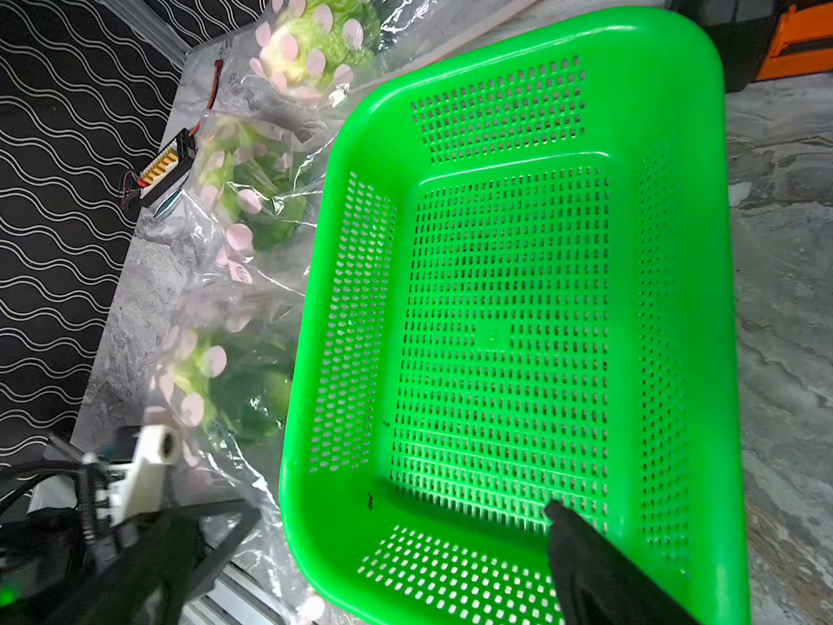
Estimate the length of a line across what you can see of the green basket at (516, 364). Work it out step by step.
True size ~ 27.3 cm
Edge pixels: (299, 350), (732, 327)
Apparent size = sqrt((732 - 299)**2 + (350 - 327)**2) = 434 px
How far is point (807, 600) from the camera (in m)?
0.217
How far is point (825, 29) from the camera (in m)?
0.226
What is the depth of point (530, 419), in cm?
30.2
